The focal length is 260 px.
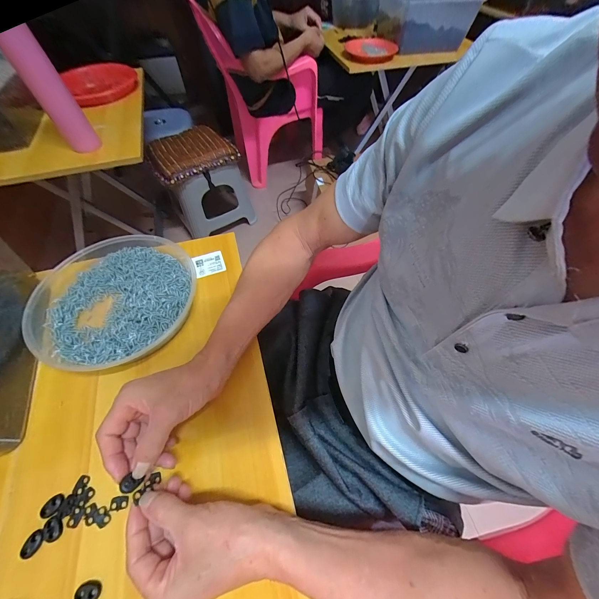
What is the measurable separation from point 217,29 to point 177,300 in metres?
0.920

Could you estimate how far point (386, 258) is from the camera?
0.291 metres

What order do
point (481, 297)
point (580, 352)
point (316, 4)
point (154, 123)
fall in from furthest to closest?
1. point (316, 4)
2. point (154, 123)
3. point (481, 297)
4. point (580, 352)

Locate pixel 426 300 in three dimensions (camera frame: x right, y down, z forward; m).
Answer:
(0.122, 0.001, 0.252)

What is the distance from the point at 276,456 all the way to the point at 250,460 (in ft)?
0.102

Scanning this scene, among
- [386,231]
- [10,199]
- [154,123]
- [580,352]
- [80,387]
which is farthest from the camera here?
[154,123]

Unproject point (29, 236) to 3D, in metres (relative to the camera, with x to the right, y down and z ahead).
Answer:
(-0.837, -0.196, 0.810)

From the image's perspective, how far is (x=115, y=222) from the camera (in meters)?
0.942

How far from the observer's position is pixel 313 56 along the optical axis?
1.004 m

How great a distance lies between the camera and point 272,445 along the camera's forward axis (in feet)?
1.035

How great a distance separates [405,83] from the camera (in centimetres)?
119.4

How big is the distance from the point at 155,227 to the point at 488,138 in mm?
1403

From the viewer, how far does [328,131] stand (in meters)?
1.274

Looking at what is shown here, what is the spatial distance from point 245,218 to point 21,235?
0.730 meters

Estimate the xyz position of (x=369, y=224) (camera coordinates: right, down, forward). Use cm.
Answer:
(8.4, -9.0, 31.3)

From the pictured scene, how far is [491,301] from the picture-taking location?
19.1 centimetres

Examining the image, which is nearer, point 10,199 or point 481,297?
point 481,297

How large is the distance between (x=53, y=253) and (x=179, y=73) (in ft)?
4.943

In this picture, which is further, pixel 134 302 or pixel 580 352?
pixel 134 302

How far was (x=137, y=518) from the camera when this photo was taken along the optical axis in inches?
9.24

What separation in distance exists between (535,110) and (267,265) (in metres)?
0.287

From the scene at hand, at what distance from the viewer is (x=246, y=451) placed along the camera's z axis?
0.313m

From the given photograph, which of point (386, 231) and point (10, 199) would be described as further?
point (10, 199)
